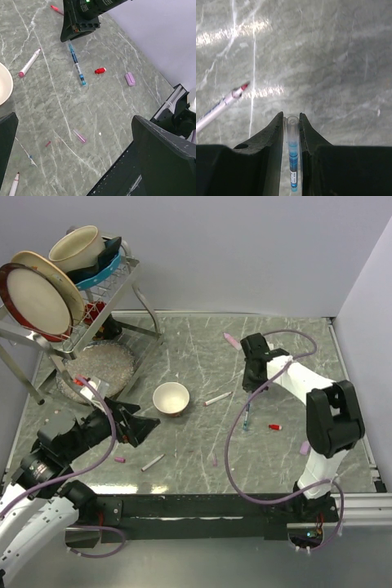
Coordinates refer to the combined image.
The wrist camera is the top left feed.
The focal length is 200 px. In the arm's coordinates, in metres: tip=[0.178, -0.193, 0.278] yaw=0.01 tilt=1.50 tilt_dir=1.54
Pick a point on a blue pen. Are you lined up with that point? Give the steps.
Blue pen: pixel (77, 66)
Going straight down, the gripper lands at: (6, 182)
Offset right in the picture ≈ 0.120 m
Offset up in the picture ≈ 0.315 m
Picture right, in the arm's axes = (cos(yaw), sin(yaw)) = (cos(0.01), sin(0.01)) = (1.000, 0.010)
Picture up, in the arm's axes = (-sin(yaw), cos(yaw)) = (-0.010, 1.000)
Move = offset right × picture right + offset up × picture up = 0.120 × (1.000, 0.010) + 0.315 × (-0.010, 1.000) = (0.117, 0.316) m
Target = tip + move = (0.178, -0.193) + (0.117, 0.316) = (0.295, 0.123) m
Length of the move = √(0.117² + 0.316²) = 0.337 m
Lined up (within 0.02 m)? 0.337 ≥ 0.02, so no
